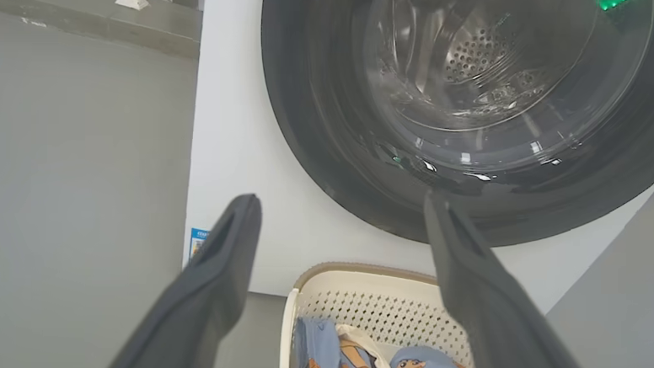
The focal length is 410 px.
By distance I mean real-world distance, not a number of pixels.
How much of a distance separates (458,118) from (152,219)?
1.723ft

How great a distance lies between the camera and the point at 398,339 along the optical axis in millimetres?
632

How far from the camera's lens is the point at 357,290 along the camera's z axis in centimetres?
58.9

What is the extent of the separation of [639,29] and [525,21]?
110mm

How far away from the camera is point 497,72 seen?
18.26 inches

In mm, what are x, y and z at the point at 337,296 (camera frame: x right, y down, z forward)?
(15, 151, 587)

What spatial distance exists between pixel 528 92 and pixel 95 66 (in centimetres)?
103.2

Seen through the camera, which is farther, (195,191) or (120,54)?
(120,54)

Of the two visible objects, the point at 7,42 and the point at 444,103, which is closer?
the point at 444,103

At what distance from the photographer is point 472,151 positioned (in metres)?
0.50

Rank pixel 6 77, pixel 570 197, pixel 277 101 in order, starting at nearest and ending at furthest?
pixel 277 101 < pixel 570 197 < pixel 6 77

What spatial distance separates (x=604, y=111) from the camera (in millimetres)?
438

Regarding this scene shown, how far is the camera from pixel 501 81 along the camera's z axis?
47.1 centimetres

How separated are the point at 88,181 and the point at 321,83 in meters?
0.55

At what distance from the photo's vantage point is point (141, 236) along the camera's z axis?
0.69 metres

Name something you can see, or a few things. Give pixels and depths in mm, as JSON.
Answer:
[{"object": "door", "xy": [322, 113], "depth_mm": 412}]

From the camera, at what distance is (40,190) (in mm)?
711

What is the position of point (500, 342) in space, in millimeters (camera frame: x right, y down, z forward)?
(30, 27, 73)
